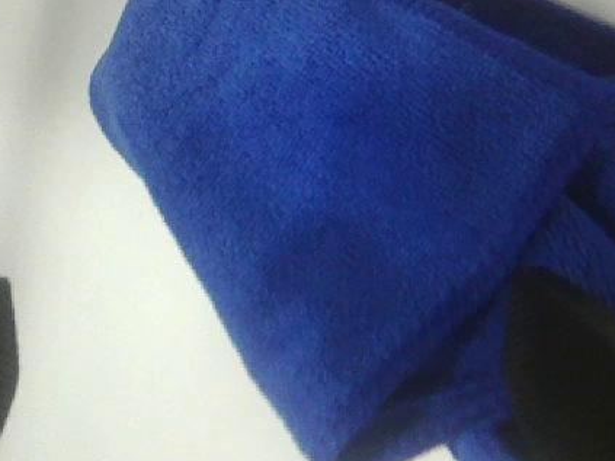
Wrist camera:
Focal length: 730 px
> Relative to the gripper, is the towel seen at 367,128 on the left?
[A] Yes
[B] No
B
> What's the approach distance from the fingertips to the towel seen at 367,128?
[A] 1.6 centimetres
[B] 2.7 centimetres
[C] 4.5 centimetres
C
